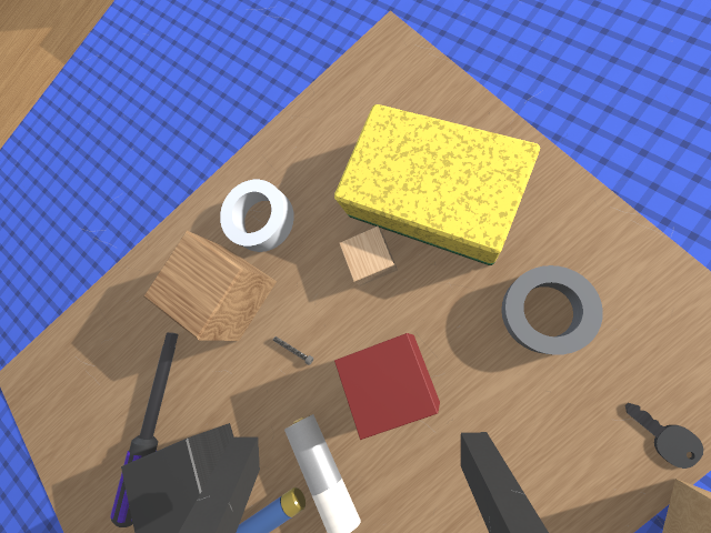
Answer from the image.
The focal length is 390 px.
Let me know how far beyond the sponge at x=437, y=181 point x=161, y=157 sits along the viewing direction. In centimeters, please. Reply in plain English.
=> 10.5 centimeters farther.
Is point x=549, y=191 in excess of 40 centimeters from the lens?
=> no
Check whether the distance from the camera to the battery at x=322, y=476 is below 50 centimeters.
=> yes
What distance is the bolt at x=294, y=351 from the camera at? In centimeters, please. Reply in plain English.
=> Its depth is about 27.6 centimeters.
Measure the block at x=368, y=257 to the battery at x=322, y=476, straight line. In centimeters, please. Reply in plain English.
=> roughly 14.0 centimeters
